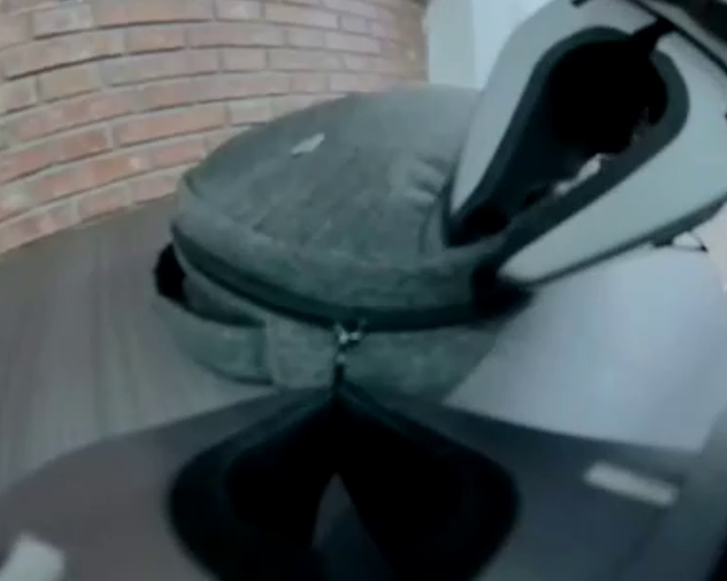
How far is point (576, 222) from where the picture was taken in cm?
7.4

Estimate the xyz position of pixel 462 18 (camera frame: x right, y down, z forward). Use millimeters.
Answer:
(381, -929, 726)

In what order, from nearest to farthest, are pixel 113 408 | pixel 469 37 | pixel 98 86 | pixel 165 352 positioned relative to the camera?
pixel 113 408, pixel 165 352, pixel 98 86, pixel 469 37

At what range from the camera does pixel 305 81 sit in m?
0.59

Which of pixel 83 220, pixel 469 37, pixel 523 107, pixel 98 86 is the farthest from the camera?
pixel 469 37

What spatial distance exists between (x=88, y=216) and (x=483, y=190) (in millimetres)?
633

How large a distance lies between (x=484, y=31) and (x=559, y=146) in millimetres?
1164

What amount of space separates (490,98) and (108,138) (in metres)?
0.61

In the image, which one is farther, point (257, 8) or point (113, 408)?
point (257, 8)

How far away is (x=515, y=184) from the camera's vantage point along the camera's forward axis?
9.6cm

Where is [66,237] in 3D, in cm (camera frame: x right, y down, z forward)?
(-50.6, -7.2, 33.7)

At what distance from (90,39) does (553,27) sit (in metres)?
0.66

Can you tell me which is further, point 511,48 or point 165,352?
point 165,352

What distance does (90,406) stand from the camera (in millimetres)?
120

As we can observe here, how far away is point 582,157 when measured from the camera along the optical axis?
100 mm

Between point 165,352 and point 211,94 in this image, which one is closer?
point 165,352

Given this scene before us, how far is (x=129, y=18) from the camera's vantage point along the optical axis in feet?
0.89

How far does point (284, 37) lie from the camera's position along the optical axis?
1.648 ft

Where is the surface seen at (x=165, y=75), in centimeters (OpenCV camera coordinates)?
(-37.3, -40.4, 37.6)

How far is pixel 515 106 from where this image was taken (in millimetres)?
84

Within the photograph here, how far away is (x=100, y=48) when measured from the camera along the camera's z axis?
0.27 metres

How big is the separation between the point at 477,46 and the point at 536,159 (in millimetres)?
1092

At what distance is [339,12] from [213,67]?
41.3 centimetres
